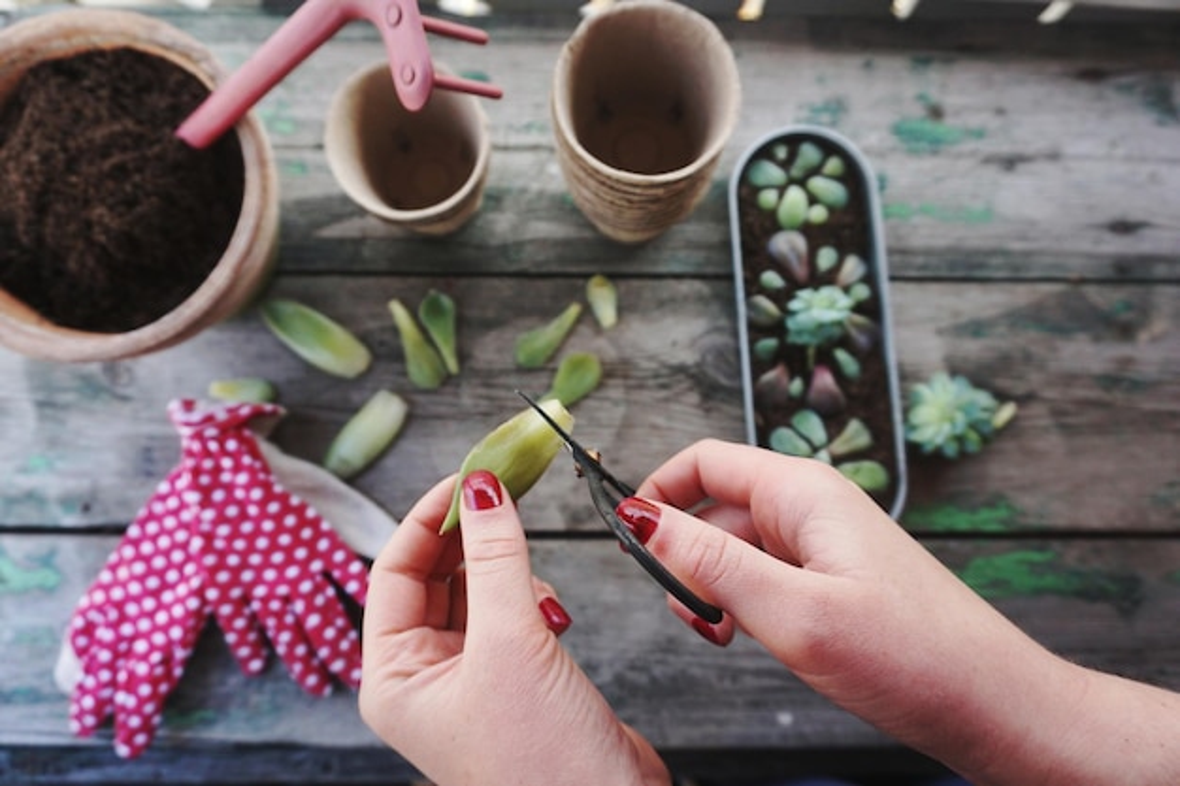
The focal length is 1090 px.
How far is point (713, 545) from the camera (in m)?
0.384
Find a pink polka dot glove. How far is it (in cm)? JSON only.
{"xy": [217, 577], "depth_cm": 51.4}
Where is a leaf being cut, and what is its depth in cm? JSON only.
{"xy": [515, 453], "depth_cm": 43.3}
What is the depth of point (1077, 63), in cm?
57.6
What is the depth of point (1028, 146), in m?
0.570
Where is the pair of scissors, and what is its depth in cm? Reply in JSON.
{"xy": [606, 509], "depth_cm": 39.5}
